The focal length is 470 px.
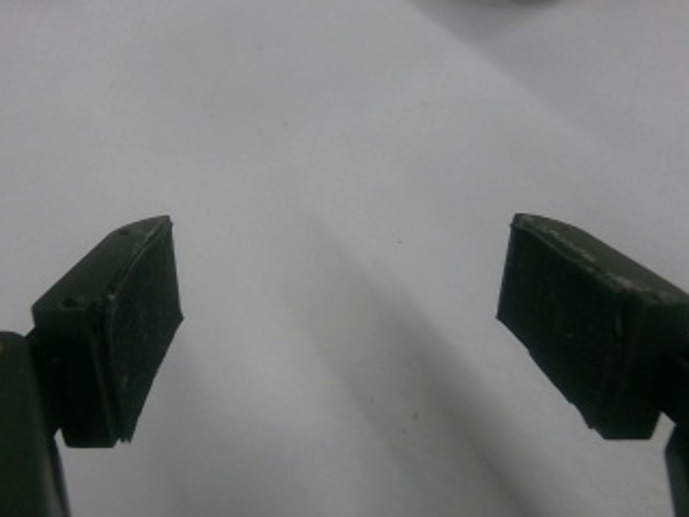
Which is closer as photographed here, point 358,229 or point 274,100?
point 358,229

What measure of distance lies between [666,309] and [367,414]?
8.0 centimetres

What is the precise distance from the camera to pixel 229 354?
14.2cm

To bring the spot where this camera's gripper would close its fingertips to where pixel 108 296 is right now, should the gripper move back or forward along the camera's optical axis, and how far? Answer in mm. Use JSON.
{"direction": "back", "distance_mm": 44}

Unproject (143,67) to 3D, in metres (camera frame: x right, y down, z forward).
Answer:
(-0.093, -0.088, 0.207)

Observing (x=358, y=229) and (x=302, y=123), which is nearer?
(x=358, y=229)

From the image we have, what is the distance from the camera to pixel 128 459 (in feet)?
0.423

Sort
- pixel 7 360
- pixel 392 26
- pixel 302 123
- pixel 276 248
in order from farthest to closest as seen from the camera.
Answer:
pixel 392 26, pixel 302 123, pixel 276 248, pixel 7 360

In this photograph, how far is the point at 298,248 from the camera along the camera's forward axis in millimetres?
157

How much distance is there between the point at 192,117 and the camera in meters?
0.190

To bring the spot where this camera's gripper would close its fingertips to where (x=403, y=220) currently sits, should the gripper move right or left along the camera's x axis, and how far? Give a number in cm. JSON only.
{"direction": "right", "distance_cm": 2.0}

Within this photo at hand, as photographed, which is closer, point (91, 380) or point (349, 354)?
point (91, 380)

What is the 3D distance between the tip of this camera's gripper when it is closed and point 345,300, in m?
0.035

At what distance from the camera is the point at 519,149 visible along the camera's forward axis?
16.7 centimetres

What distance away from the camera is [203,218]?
16.6 cm

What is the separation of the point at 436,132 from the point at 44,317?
0.145m

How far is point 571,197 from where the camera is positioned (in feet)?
0.513

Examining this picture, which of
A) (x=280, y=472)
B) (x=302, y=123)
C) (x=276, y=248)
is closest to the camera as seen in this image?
(x=280, y=472)

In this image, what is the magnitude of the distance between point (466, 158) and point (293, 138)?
0.064 m

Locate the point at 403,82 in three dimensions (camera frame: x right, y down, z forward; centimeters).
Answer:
(2.3, -6.9, 18.7)

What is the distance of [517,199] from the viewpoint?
0.158 m

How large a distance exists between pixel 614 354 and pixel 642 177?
4.17 inches

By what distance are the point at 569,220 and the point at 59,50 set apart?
0.240m

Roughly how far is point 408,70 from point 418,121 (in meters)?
0.028

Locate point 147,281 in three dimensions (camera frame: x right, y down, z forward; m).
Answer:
(-0.037, 0.004, 0.084)

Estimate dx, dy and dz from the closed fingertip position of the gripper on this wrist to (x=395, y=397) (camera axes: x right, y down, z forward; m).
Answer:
(0.014, 0.032, 0.019)

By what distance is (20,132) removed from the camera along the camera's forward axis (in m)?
0.196
